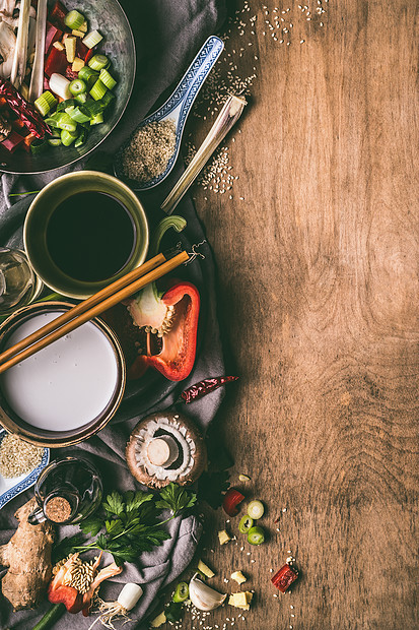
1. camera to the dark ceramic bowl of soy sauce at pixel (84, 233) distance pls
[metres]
0.576
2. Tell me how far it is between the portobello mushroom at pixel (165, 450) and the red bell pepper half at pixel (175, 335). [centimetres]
8.6
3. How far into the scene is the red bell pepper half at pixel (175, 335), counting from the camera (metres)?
0.589
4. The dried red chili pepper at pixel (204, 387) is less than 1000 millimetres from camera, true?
yes
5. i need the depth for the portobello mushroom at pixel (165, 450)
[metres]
0.576
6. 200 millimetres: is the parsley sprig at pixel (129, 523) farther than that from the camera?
yes
